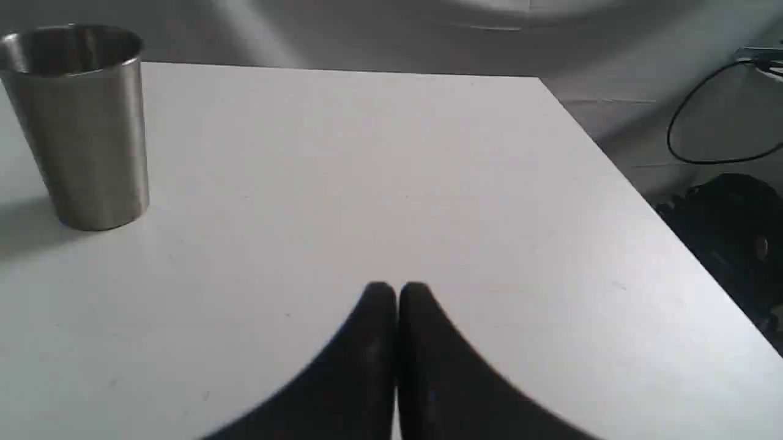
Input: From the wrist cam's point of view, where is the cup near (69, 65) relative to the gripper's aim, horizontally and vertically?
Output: 23.0 cm left / 2.0 cm up
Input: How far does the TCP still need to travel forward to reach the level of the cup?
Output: 28.9 cm
